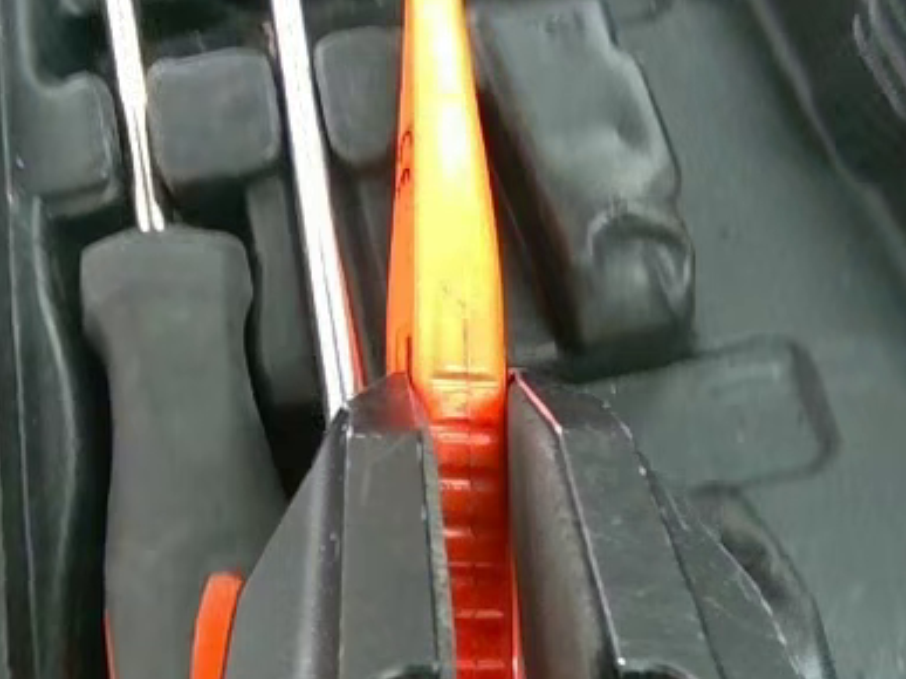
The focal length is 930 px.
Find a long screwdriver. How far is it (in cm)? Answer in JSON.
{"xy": [195, 495], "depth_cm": 10.6}
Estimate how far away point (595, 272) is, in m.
0.117
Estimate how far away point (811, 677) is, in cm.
10.3
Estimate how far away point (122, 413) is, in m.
0.111
